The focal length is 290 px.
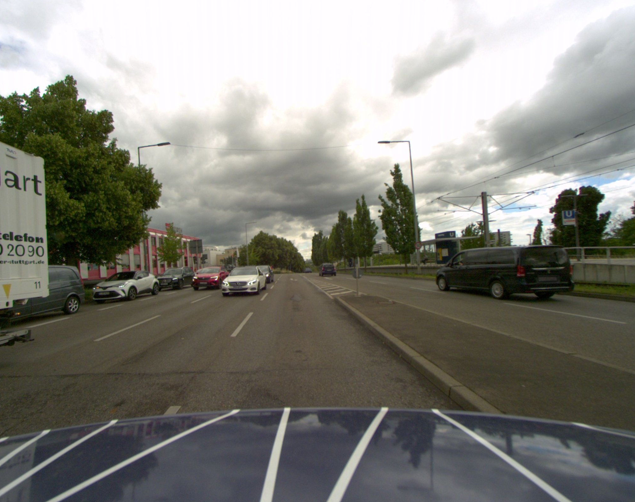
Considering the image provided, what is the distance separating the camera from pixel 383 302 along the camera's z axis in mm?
10357

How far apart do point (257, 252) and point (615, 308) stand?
69.3 meters

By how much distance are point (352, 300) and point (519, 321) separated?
501cm

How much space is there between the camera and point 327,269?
33.2 metres

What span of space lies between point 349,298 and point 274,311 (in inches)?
134

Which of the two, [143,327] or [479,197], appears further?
[479,197]

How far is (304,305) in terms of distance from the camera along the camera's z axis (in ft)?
36.2

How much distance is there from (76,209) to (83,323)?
5868 millimetres

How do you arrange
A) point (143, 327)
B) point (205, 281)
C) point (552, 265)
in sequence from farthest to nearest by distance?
point (205, 281), point (552, 265), point (143, 327)

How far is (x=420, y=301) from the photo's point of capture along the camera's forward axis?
453 inches

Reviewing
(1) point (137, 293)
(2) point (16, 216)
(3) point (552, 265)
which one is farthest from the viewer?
(1) point (137, 293)

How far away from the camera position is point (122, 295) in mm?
12896

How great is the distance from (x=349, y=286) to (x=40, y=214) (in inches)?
614

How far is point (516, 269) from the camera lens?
32.7 feet

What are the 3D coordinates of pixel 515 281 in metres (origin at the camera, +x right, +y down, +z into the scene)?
(6.37, 1.03, 10.09)

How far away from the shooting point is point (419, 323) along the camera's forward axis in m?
6.98

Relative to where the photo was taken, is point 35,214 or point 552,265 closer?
point 35,214

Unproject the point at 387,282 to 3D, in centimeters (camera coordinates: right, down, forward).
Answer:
(476, 226, 2062)

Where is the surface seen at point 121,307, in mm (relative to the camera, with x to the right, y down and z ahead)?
(-8579, 2455, 11647)

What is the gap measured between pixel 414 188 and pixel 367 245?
1353cm

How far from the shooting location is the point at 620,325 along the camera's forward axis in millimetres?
7144

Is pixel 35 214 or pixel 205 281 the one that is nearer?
pixel 35 214

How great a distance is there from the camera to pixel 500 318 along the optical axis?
26.7ft
